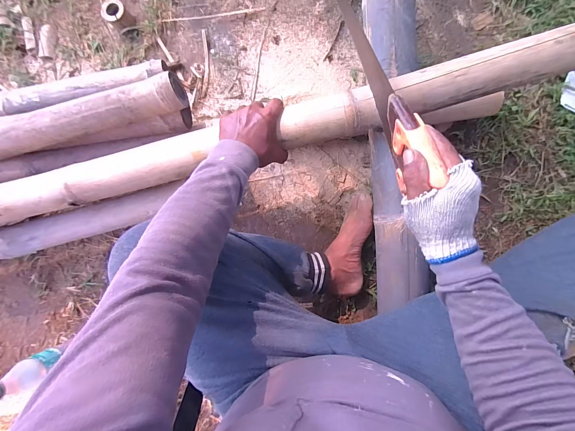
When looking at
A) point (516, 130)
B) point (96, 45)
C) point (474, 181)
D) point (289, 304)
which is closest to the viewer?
point (474, 181)

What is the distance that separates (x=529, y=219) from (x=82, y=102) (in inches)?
36.74

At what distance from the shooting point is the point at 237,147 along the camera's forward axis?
40.5 centimetres

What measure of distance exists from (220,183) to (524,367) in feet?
1.255

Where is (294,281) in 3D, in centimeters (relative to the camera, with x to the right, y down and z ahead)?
(1.4, 11.9, 50.6)

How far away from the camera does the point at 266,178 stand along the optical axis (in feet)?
2.232

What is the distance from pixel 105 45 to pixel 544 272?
1.192 meters

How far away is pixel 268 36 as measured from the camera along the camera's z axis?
724mm

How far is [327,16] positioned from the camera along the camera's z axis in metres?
0.707

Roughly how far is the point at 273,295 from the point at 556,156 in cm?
71.2

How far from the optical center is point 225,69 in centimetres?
75.2

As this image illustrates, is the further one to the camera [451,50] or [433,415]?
[451,50]

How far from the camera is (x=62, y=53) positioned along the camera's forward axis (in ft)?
2.783

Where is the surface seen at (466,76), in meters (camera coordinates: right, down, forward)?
(0.280, -0.218, 0.421)

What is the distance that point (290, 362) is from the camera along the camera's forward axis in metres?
0.374

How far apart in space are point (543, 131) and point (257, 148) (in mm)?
674

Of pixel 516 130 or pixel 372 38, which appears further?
pixel 516 130

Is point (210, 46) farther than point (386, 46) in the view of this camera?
Yes

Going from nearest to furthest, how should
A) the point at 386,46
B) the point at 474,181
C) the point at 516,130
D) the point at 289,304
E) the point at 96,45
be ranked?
the point at 474,181 < the point at 289,304 < the point at 386,46 < the point at 516,130 < the point at 96,45

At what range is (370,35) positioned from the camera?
20.79 inches

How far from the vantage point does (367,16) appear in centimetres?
52.9

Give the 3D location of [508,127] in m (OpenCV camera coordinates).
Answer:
(0.509, -0.203, 0.616)

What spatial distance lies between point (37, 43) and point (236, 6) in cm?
61.1
